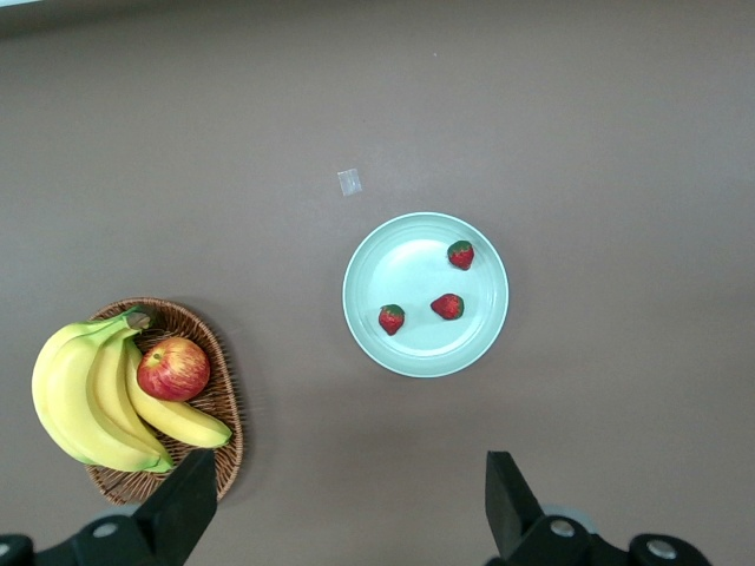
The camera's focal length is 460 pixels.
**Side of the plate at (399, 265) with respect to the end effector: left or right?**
Right

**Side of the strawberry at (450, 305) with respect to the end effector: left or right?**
Right

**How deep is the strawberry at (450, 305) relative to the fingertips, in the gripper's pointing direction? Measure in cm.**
About 37.5 cm

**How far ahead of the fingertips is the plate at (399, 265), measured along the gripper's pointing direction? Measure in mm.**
About 407 mm

